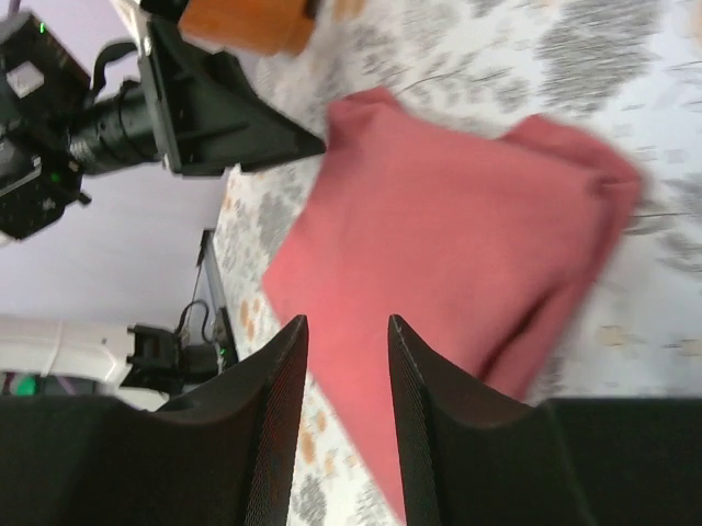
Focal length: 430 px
How much distance separates the camera from pixel (292, 185), in cm? Round it. Answer in a sentence.

It's about 49 cm away.

Depth reading at pixel (117, 343), in cm? Round it. Answer in a sentence.

It's roughly 55 cm from the lens.

Pick the farther one: pixel (8, 236) or pixel (316, 115). Answer in a sentence.

Pixel (316, 115) is the more distant one.

Quick one: depth of pixel (488, 175), in cm? Round it. Tell me briefly.

Roughly 21 cm.

Work out how far pixel (64, 189) is from the camera's viewpoint. Measure in cm. Round it. Answer in a sentence.

Its depth is about 34 cm.

For the log: distance between pixel (488, 175) and pixel (480, 413), in cm? Round it. Answer in a sentence.

They're about 17 cm apart.

Kindly provide the distance between pixel (64, 189) and pixel (117, 343). Measure in cm. Round it. Tell me briefly.

About 28 cm, straight-line.

Let me know the depth of pixel (480, 413). Measure in cm. Round it. Answer in a sentence.

It's roughly 7 cm from the lens.

